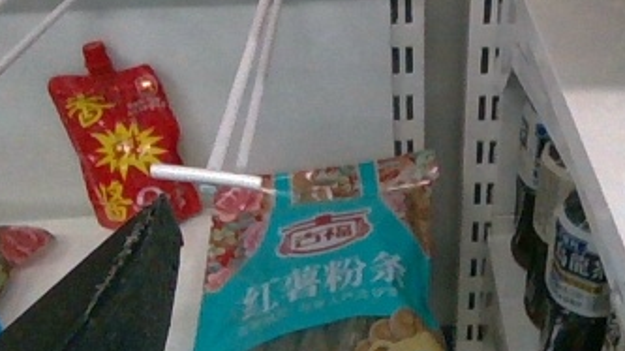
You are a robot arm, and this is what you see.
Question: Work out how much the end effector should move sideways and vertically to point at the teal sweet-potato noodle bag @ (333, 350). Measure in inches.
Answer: 2.4 inches left / 13.5 inches down.

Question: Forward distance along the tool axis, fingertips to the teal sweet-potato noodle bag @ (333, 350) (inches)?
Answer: Roughly 10.1 inches.

